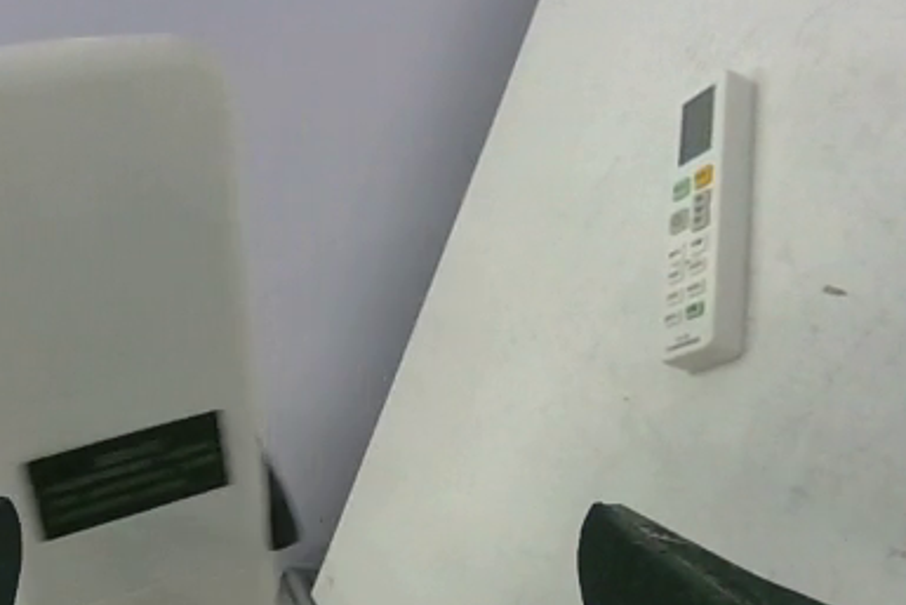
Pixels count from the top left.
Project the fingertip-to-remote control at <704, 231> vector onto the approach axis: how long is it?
About 10.1 in

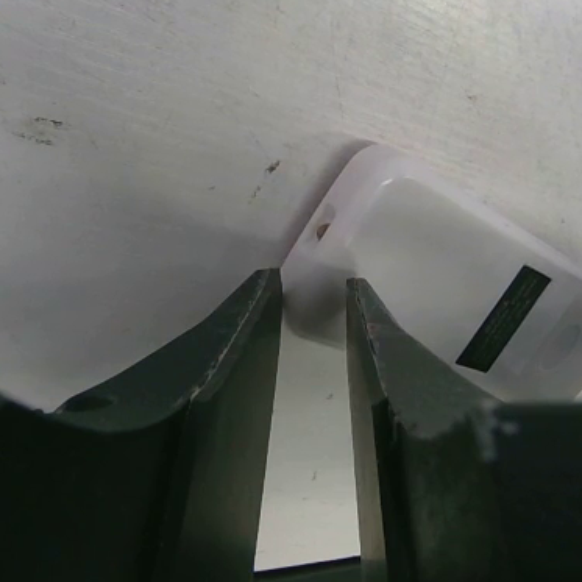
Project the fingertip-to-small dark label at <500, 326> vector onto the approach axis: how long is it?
About 0.5 in

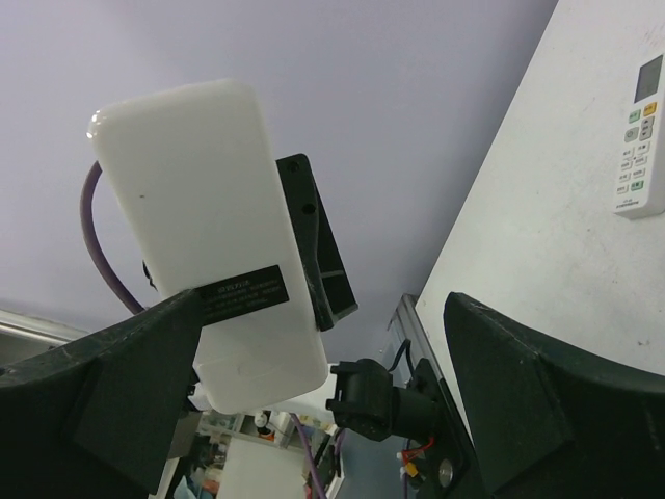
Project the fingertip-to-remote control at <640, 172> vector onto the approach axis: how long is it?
About 7.1 in

